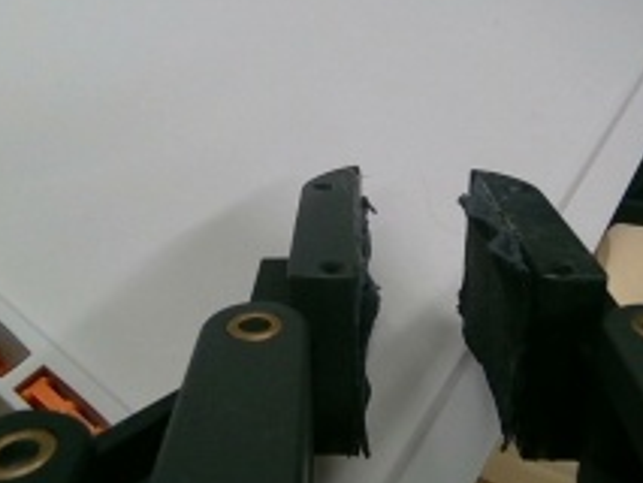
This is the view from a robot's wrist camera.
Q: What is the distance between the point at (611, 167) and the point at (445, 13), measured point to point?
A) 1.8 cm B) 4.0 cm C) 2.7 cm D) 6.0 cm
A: D
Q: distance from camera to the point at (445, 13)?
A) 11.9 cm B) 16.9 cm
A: B
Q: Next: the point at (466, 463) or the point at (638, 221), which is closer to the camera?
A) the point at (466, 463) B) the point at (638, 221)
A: A
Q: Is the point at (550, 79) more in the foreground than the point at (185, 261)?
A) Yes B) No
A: B
